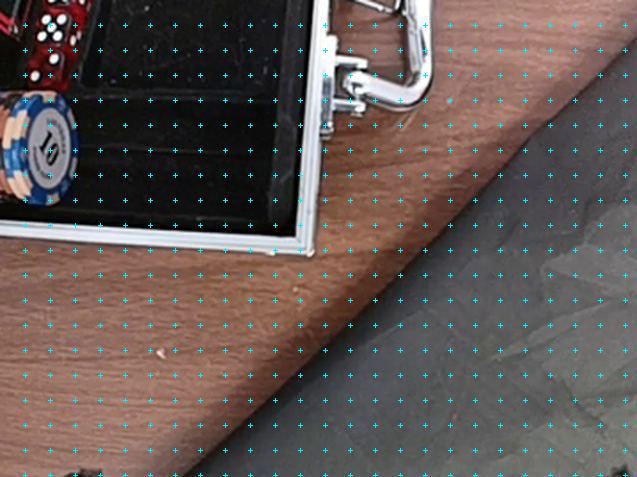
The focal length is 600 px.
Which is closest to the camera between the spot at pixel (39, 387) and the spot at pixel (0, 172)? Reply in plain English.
The nearer one is the spot at pixel (0, 172).
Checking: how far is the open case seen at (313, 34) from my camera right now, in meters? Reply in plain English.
Looks like 0.18 m.
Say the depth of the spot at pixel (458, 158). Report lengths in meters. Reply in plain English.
I'd say 0.21 m.
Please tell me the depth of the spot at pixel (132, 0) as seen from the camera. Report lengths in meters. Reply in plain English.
Looks like 0.21 m.
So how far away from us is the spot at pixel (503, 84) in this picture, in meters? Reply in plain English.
Looks like 0.21 m.
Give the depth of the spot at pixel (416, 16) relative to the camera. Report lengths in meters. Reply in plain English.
Roughly 0.21 m.
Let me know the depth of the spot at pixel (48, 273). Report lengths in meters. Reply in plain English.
Around 0.22 m.
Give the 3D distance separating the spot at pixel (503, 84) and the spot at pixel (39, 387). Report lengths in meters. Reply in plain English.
0.21 m
